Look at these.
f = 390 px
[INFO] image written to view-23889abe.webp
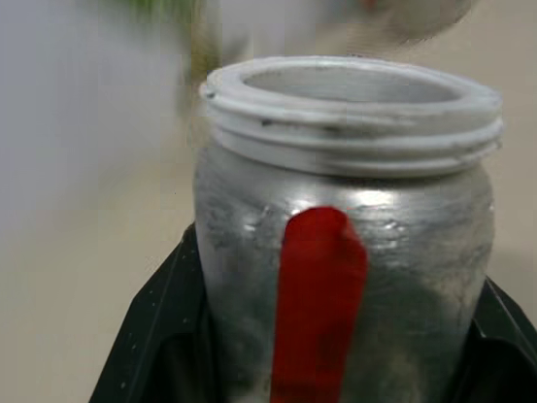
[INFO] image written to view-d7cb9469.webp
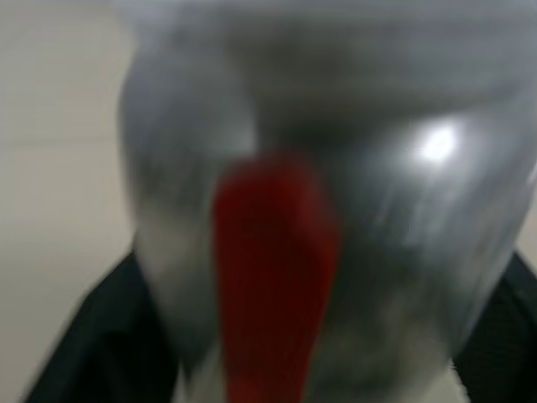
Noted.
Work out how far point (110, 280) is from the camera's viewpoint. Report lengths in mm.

Approximately 68mm

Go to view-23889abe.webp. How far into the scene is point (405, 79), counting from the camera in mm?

Approximately 82mm

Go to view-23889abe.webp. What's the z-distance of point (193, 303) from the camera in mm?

Approximately 63mm

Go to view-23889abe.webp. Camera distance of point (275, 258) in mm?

Approximately 55mm

